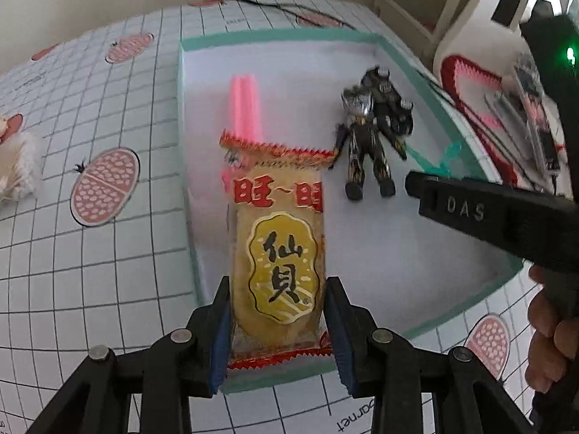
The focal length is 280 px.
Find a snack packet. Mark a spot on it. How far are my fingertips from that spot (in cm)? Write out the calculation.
Where the fingertips would meet: pixel (277, 286), depth ~ 13.1 cm
Snack packet: pixel (275, 202), depth ~ 11.8 cm
Forward = object depth - fingertip depth = 11.8 - 13.1 = -1.3 cm
Right of the fingertips ~ -0.1 cm
Down from the fingertips ~ -4.0 cm
Total distance = sqrt(forward**2 + right**2 + down**2) = sqrt((-1.3)**2 + (-0.1)**2 + (-4.0)**2) = 4.2 cm
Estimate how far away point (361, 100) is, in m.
0.197
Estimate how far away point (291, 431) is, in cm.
12.7
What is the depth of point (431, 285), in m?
0.170
